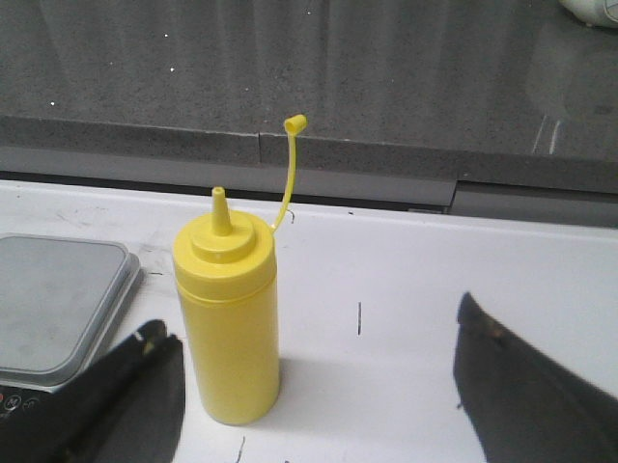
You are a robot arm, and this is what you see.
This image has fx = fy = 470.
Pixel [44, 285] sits 41.3 cm from the camera.
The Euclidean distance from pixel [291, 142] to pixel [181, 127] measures 31.1 cm.
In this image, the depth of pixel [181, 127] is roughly 51.6 cm.
